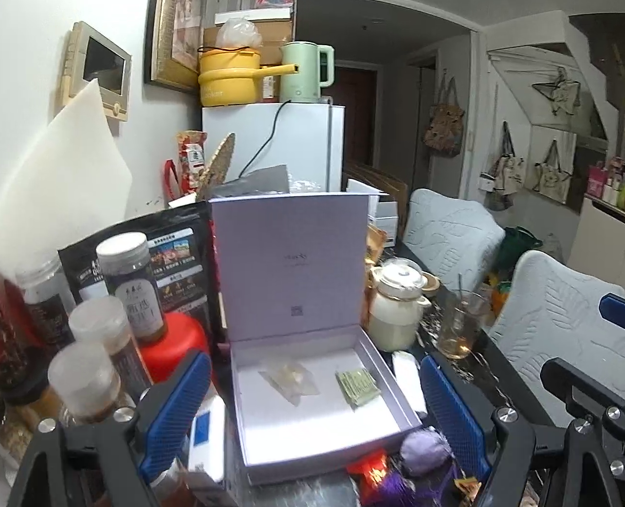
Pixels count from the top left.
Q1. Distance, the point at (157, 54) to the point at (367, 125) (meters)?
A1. 3.558 meters.

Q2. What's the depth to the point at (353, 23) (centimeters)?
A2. 186.9 centimeters.

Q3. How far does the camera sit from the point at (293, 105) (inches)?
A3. 38.2 inches.

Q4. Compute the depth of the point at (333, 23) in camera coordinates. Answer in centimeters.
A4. 191.2 centimeters.

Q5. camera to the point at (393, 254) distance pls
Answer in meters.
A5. 0.924 meters.

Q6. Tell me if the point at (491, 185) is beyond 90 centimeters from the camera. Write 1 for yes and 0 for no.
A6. 1

